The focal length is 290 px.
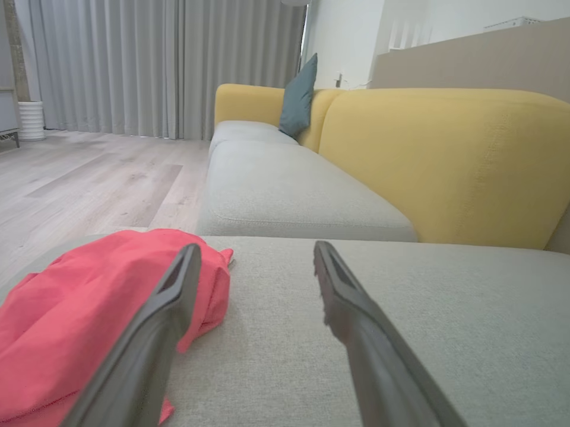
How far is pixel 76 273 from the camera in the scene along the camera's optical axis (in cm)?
26.4

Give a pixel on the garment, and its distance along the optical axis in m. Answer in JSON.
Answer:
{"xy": [53, 320], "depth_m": 0.182}

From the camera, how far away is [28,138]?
8.404 ft

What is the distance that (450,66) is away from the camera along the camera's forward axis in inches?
48.20

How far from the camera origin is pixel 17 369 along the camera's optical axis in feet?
0.504

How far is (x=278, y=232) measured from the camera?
0.676 meters

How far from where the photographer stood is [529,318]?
0.368 meters

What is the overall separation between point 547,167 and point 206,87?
345.9 cm

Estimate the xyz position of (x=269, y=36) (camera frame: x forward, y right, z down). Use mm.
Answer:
(3400, -178, -2047)

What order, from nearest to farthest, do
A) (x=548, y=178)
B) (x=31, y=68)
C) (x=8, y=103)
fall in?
1. (x=548, y=178)
2. (x=8, y=103)
3. (x=31, y=68)

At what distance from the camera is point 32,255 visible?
3.081ft

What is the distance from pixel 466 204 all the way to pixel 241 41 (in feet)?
11.226

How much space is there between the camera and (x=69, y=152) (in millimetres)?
2329

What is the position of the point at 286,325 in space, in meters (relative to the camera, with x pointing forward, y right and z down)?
(0.301, 0.002, 0.118)

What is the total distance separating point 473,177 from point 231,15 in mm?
3488

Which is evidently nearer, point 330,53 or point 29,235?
point 29,235

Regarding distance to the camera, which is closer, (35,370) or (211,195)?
(35,370)

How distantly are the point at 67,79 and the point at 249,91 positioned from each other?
2.220 meters
